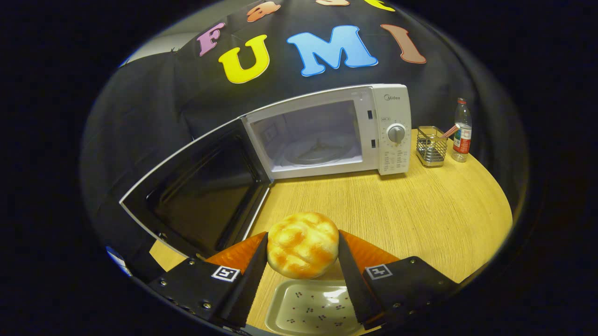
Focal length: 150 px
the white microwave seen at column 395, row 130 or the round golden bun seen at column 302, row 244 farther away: The white microwave.
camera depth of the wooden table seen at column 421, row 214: 22.0 cm.
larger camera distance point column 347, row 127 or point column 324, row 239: Point column 347, row 127.
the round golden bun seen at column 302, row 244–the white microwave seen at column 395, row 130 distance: 27.7 cm.
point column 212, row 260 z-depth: 7.4 cm.
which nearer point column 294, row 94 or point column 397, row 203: Point column 397, row 203.
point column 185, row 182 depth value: 18.3 cm.
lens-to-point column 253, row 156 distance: 38.7 cm.
